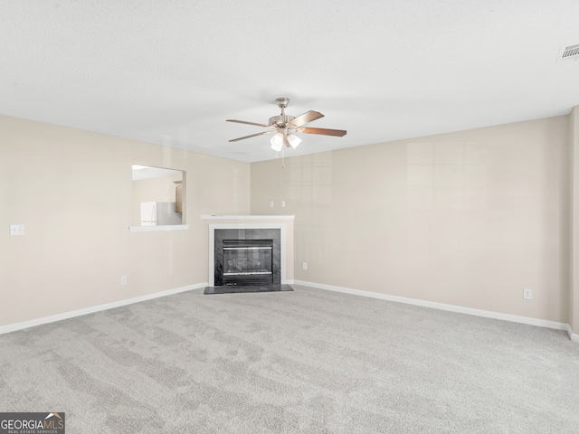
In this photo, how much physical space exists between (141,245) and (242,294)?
1705 mm

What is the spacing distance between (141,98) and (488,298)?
450 cm

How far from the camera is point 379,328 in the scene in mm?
3398

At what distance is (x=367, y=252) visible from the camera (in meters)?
4.75

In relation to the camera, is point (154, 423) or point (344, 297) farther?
point (344, 297)

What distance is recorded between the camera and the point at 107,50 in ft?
6.49

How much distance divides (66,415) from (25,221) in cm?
250

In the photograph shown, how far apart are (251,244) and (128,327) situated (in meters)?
2.49

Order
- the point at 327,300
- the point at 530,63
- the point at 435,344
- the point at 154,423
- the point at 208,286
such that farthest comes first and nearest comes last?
the point at 208,286 > the point at 327,300 > the point at 435,344 > the point at 530,63 > the point at 154,423

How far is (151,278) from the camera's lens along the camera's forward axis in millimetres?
4609

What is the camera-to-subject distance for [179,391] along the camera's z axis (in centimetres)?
215

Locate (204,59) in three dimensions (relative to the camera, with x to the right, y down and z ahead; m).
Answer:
(-0.59, -1.10, 2.10)

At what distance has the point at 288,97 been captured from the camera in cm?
275

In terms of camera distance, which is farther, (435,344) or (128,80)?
(435,344)

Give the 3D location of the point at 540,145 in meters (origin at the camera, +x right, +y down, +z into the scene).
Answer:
(2.85, -0.82, 3.43)

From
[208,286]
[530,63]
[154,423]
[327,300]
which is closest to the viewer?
[154,423]

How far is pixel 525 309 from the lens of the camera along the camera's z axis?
354cm

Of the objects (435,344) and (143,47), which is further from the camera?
(435,344)

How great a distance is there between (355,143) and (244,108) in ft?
6.97

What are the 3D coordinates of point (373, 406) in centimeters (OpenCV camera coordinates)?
(56, 126, 200)

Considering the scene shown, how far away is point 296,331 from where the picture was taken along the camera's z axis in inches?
130

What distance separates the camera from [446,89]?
2.63m

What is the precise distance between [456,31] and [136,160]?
4184 mm
